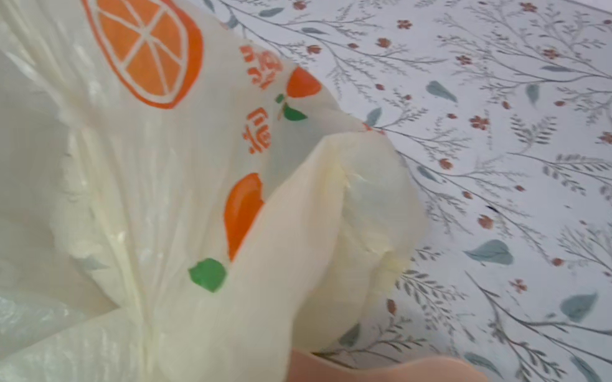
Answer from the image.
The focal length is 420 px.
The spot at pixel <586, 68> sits 47 centimeters from the camera.
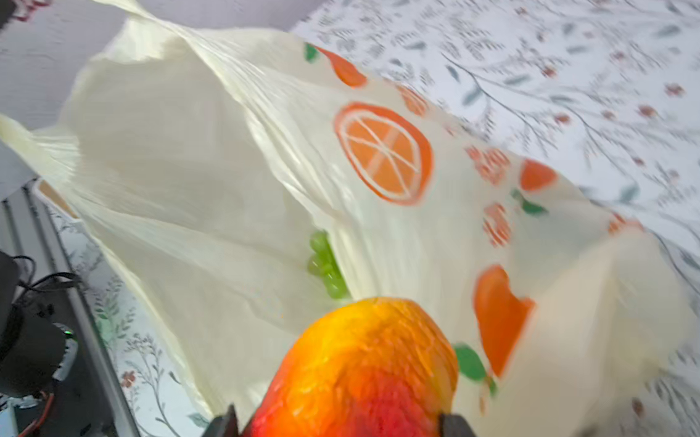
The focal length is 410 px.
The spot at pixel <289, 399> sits 8 centimeters from the camera.
